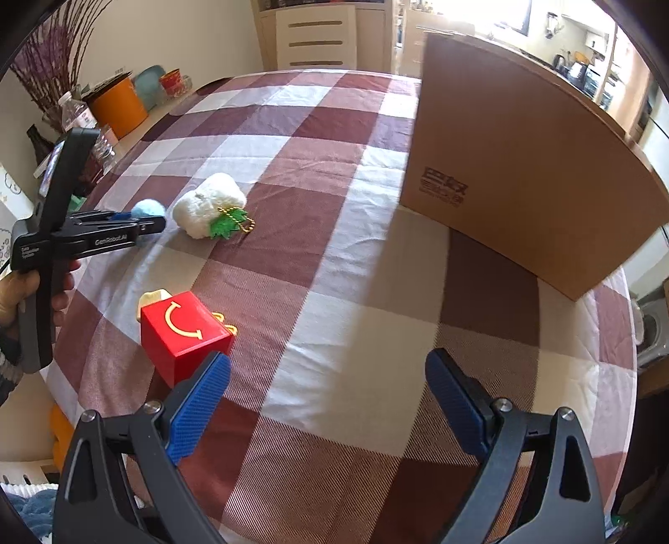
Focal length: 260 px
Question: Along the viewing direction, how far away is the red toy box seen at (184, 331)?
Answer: 13.7 centimetres or so.

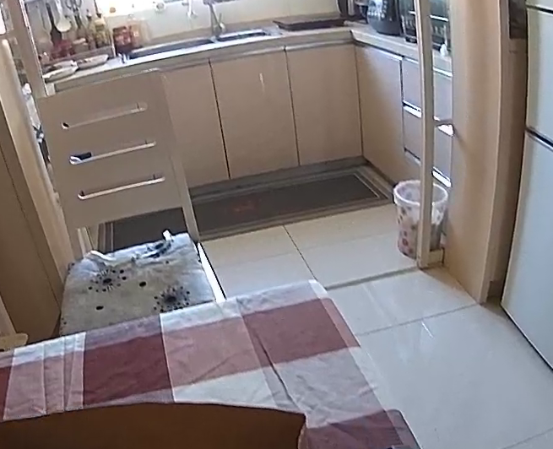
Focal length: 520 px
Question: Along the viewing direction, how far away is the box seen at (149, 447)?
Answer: 33.9 centimetres or so.

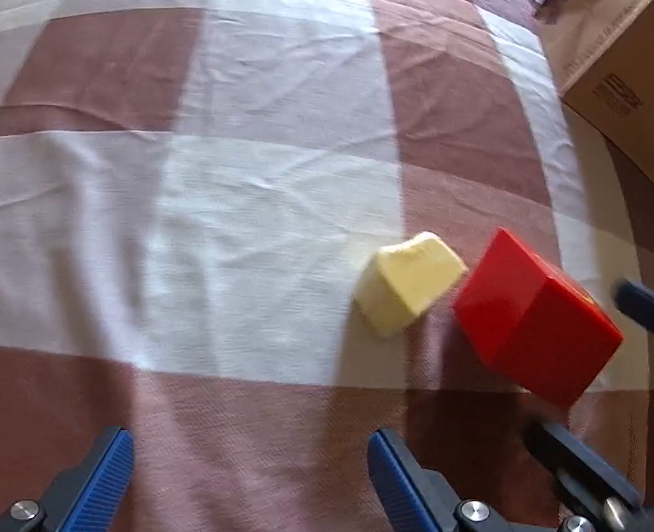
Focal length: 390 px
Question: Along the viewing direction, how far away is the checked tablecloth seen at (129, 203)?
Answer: 14.3 centimetres or so.

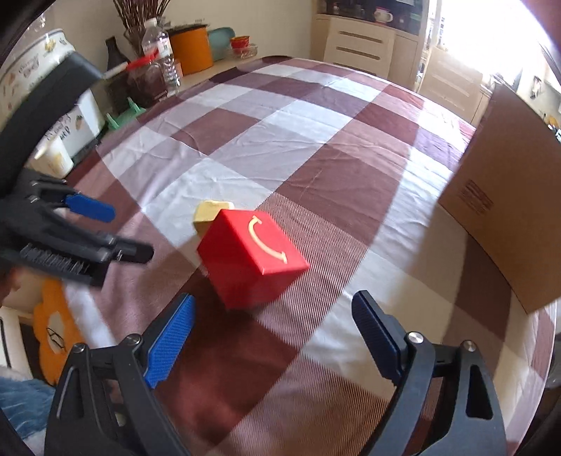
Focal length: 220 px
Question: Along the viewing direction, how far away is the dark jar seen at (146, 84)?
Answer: 32.0 centimetres or so.

